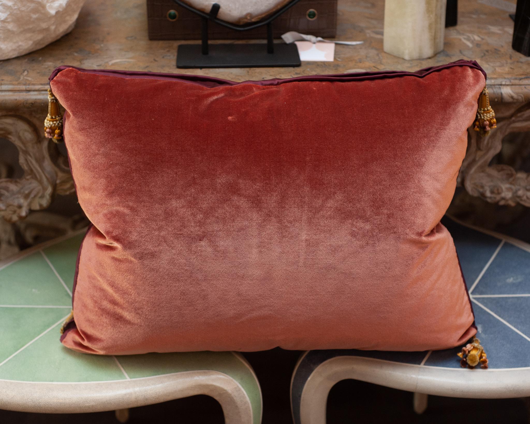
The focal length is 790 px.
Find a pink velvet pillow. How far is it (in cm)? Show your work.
Location: (266, 210)
Edges: (85, 210), (448, 204)
Size in pixels = √((448 − 85)² + (210 − 204)²) = 363 px
Real size ≈ 41.0 cm
Distance from the camera = focal length × real size / size in pixels = 790 × 41.0 / 363 = 89.2 cm
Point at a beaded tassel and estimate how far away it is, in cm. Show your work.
Location: (53, 119)
Edges: (51, 88), (55, 142)
Size in pixels = √((55 − 51)² + (142 − 88)²) = 54 px
Real size ≈ 6.5 cm
Distance from the camera = focal length × real size / size in pixels = 790 × 6.5 / 54 = 95.1 cm
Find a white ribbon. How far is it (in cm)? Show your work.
Location: (313, 39)
Edges: (281, 36), (362, 43)
Size in pixels = √((362 − 281)² + (43 − 36)²) = 81 px
Real size ≈ 11.9 cm
Distance from the camera = focal length × real size / size in pixels = 790 × 11.9 / 81 = 116.1 cm
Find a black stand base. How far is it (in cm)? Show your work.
Location: (237, 56)
Edges: (176, 57), (298, 56)
Size in pixels = √((298 − 176)² + (57 − 56)²) = 122 px
Real size ≈ 17.1 cm
Distance from the camera = focal length × real size / size in pixels = 790 × 17.1 / 122 = 110.7 cm
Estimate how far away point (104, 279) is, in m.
0.925
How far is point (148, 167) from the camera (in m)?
0.887
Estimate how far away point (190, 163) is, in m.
0.884
